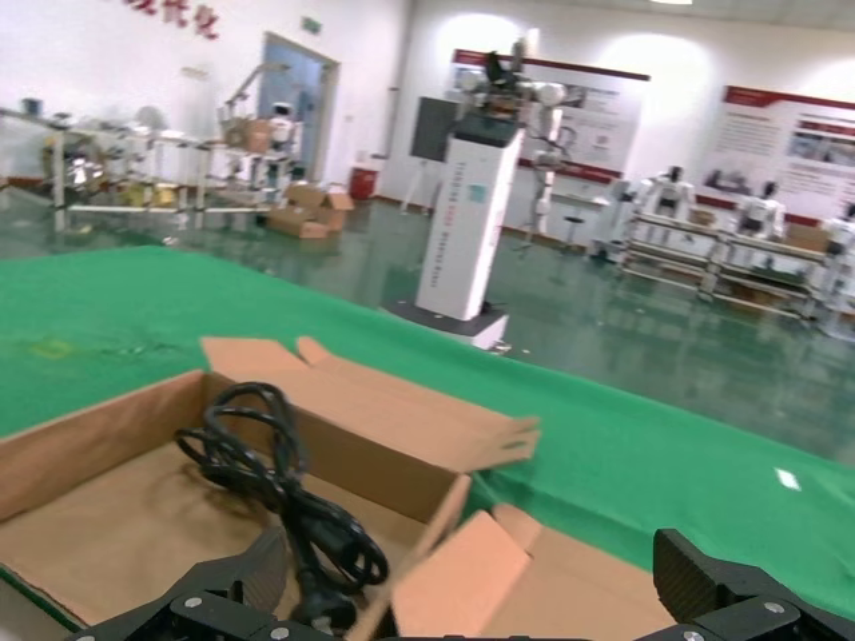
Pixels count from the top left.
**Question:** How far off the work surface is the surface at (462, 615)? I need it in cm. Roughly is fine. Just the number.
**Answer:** 4

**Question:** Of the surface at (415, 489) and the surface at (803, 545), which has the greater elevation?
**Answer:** surface at (415, 489)

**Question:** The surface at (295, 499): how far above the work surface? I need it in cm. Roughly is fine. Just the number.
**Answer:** 5

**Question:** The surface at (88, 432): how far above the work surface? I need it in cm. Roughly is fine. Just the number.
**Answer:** 4

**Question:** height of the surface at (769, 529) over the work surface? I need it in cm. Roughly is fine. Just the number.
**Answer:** 0

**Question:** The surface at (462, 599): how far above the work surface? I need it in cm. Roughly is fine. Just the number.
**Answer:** 4

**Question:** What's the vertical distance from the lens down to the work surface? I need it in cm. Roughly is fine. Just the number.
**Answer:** 27

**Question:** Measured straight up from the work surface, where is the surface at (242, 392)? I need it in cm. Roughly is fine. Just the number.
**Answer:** 6

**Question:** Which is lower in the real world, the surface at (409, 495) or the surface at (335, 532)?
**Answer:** surface at (409, 495)

